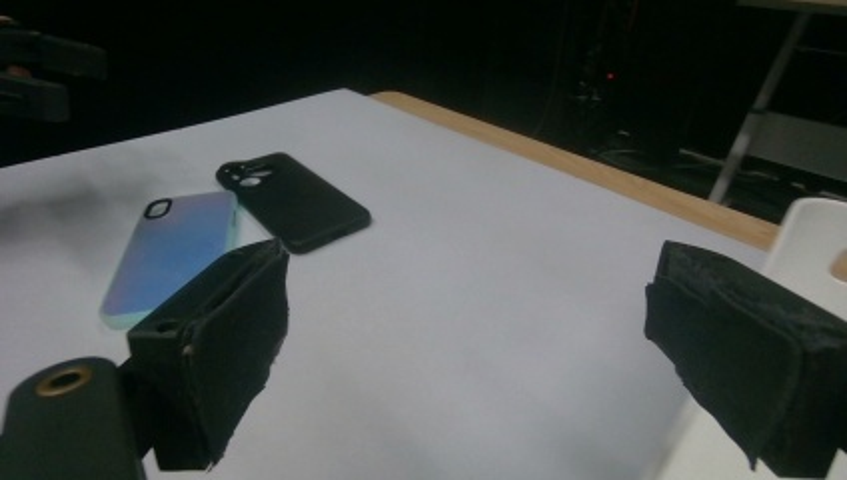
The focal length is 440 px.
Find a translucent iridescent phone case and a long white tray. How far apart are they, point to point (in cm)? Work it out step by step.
Translucent iridescent phone case: pixel (170, 255), depth ≈ 31.5 cm
Long white tray: pixel (814, 235), depth ≈ 23.4 cm
Offset in the image plane ≈ 39.6 cm
Depth offset = 31.5 - 23.4 = 8.1 cm
Straight-line distance = sqrt(offset in the image plane^2 + depth offset^2) = sqrt(39.6^2 + 8.1^2) = 40.4 cm
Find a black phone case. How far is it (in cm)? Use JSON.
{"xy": [292, 201], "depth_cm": 38.2}
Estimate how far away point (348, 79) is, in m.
1.515
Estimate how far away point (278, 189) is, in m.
0.396
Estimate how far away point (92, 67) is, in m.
0.346
